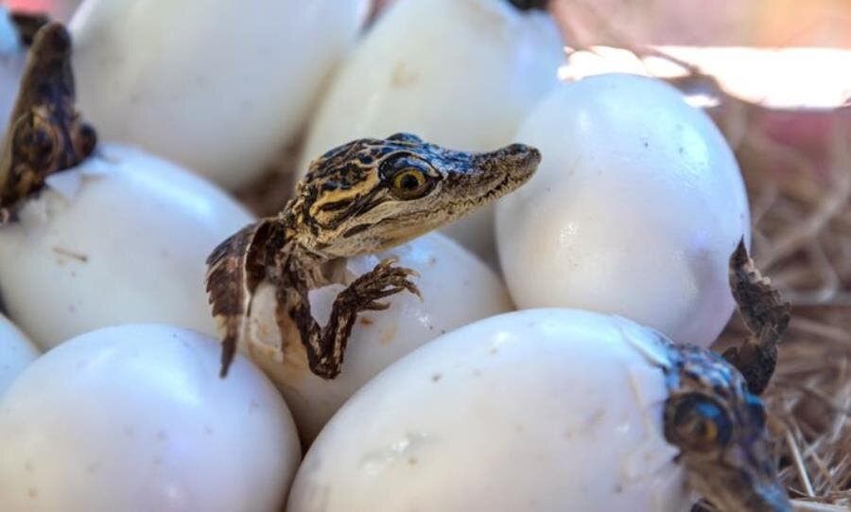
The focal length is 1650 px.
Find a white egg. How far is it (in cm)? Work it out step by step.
Position in the image: (625, 209)
Edges: (564, 84), (695, 344)
Span in pixels = √((695 − 564)² + (344 − 84)²) = 291 px
Physical span ≈ 5.6 cm
Distance = focal length × physical span / span in pixels = 1650 × 5.6 / 291 = 31.8 cm
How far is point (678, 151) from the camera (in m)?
0.32
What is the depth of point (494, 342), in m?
0.29
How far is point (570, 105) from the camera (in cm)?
33.5
